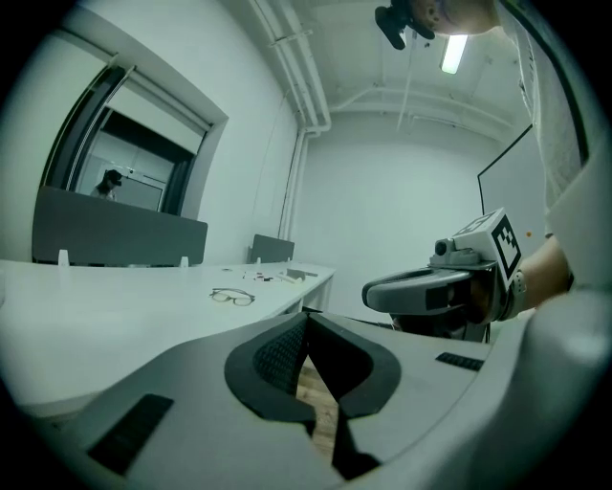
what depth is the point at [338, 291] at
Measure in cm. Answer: 183.2
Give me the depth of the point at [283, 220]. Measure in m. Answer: 1.860
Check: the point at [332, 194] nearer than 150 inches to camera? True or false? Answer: true
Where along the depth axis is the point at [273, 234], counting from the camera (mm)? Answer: 1703
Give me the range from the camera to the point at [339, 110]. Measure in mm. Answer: 2047
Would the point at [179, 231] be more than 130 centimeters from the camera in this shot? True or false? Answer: false
